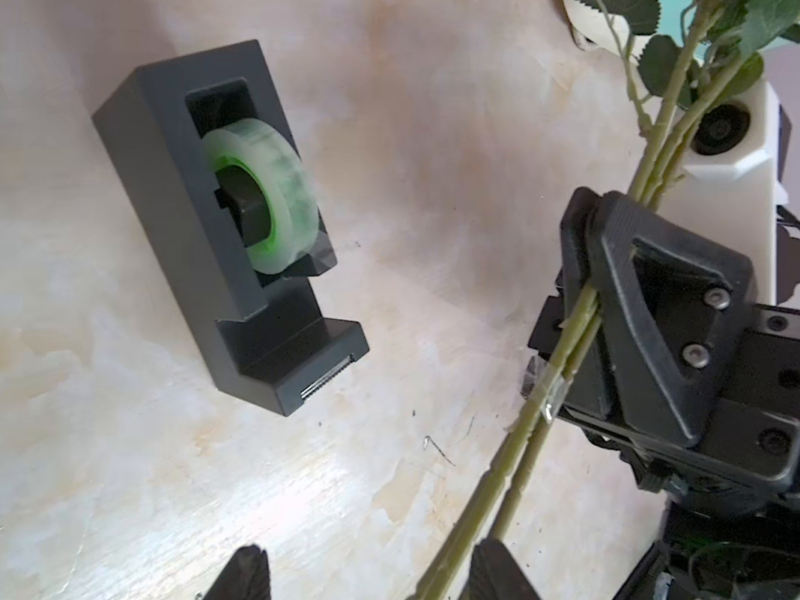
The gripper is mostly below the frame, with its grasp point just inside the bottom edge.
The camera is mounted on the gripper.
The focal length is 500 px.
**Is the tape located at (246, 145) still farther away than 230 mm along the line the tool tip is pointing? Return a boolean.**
false

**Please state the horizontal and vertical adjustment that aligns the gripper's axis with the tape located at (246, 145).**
left 35 mm / up 56 mm

